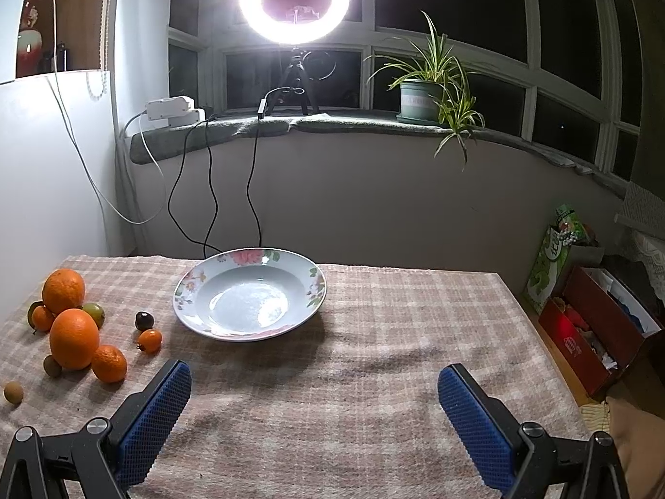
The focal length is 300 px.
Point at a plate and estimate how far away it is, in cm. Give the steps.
Position in the image: (244, 295)
Edges: (173, 307), (325, 282)
Apparent span = sqrt((325 - 173)^2 + (307 - 282)^2) = 154 px
Real span ≈ 17.5 cm
Depth = focal length * real span / apparent span = 300 * 17.5 / 154 = 34.1 cm
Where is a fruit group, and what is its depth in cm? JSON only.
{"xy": [74, 339], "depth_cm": 23.4}
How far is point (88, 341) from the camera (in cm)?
25.0
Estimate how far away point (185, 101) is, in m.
0.570
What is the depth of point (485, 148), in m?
0.569
